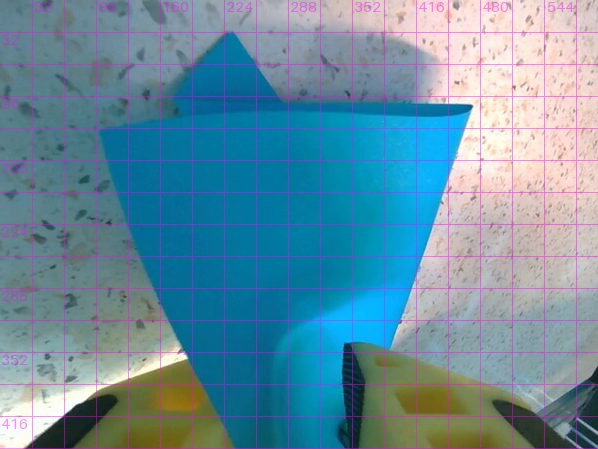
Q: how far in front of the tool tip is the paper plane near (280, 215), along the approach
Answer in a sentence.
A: The forward distance from the fingertips along the tool axis to the paper plane near (280, 215) is 8 mm.
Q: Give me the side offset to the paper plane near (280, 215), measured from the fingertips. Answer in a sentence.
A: The lateral offset of the paper plane near (280, 215) from the gripper fingertips is 6 mm to the left.
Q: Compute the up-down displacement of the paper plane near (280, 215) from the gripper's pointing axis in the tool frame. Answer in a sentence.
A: In tool coordinates, the vertical delta from the gripper's pointing axis to the paper plane near (280, 215) is 37 mm up.
